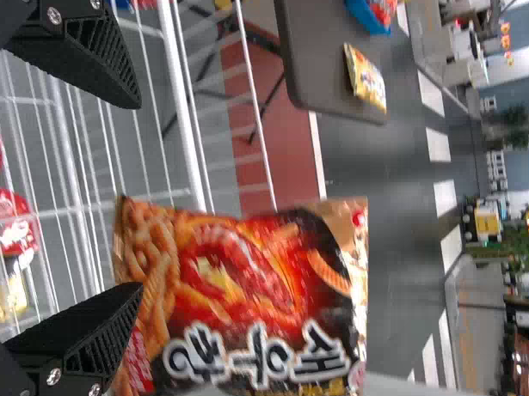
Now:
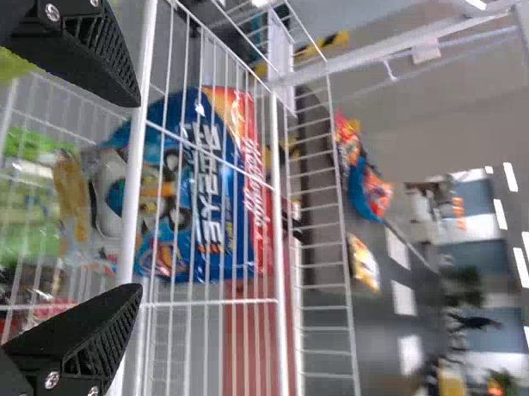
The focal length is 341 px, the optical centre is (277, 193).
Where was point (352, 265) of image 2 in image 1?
[351, 81]
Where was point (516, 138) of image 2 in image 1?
out of view
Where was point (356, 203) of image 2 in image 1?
[354, 8]
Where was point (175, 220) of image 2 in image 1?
out of view
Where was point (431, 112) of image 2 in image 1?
out of view
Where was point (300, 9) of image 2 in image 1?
out of view
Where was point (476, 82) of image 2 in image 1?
out of view
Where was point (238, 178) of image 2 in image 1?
out of view
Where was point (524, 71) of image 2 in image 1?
out of view
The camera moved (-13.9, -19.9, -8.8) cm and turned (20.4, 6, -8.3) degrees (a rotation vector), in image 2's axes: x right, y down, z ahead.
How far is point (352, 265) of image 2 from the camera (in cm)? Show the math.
Same point in image 1: (351, 81)
Lens distortion: small
Without the rotation = (351, 81) rotated by (-20.4, -6, 8.3) degrees = (317, 215)
Disparity in y = 215 - 265 = -50 px
Pixels from centre = 215 - 193 = 22 px
Depth = (focal length × move down - pixels from centre × move ahead) / disparity = (341 × (-19.9) - 22 × (-8.8)) / (-50) = (-6785.9 - (-193.6)) / (-50) = -6592.3 / (-50) = 131.8 cm
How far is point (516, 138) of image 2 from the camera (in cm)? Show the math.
Same point in image 1: out of view, so can't triangulate
Depth ≈ 169.8 cm
